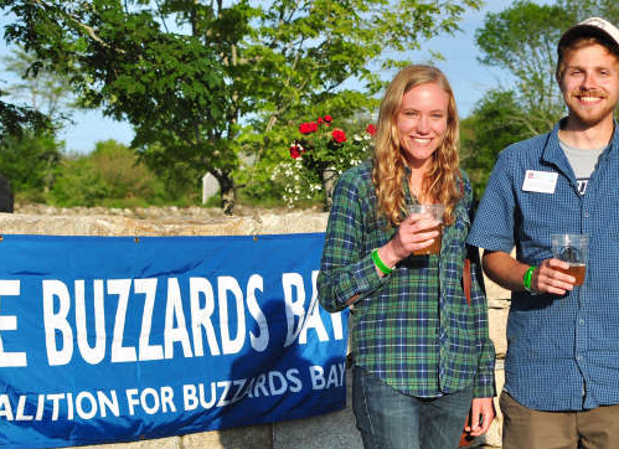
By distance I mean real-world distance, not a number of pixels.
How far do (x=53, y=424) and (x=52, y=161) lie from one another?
129 ft

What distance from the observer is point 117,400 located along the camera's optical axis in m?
4.94

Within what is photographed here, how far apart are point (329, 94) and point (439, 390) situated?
44.2 ft

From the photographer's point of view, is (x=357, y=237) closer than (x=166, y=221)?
Yes

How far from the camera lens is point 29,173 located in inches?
1632

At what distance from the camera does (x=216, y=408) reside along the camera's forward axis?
17.0 feet

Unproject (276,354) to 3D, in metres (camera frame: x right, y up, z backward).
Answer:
(-0.20, -0.77, -5.38)

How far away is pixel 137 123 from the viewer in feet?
45.4

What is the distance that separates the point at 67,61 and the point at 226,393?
7543mm

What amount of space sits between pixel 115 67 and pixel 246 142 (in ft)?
11.4

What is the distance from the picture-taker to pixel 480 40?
4952 cm

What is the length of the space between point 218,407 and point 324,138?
3019 mm

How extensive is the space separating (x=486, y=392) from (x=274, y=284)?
2.62m

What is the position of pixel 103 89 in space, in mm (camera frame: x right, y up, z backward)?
(-2635, 1728, -11753)

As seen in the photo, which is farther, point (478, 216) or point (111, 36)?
point (111, 36)

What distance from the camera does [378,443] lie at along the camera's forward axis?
2741 millimetres

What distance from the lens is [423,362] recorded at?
2738 millimetres

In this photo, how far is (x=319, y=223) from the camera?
5.79 metres

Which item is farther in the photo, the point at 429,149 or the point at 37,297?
the point at 37,297

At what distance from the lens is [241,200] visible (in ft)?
93.7

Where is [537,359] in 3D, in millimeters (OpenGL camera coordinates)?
(699, -413, -2733)

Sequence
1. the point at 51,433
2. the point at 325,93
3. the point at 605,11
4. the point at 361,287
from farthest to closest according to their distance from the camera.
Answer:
the point at 605,11 > the point at 325,93 > the point at 51,433 > the point at 361,287

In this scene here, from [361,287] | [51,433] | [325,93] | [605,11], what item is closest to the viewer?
[361,287]
